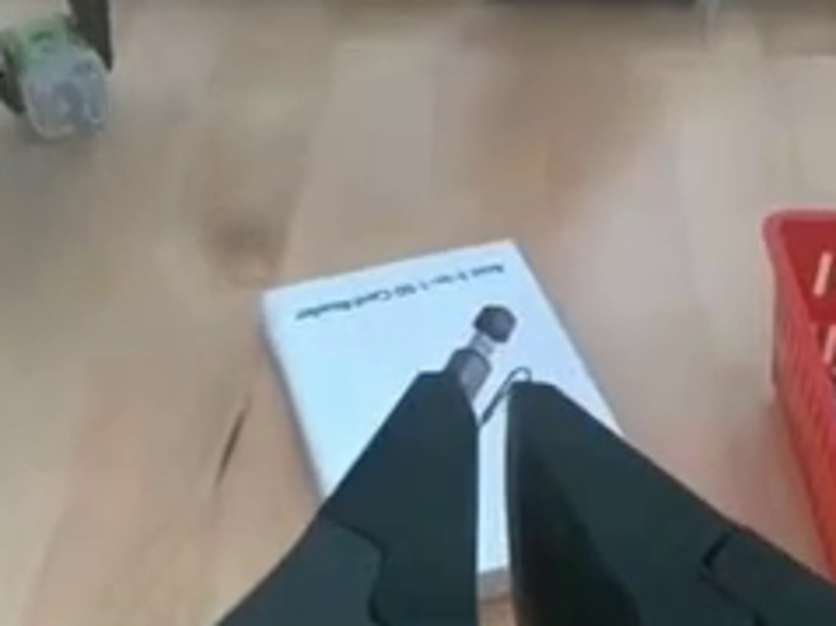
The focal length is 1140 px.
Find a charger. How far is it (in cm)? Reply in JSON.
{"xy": [57, 82], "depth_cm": 43.4}
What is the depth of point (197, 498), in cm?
32.0
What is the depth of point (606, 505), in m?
0.077
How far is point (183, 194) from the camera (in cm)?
42.3
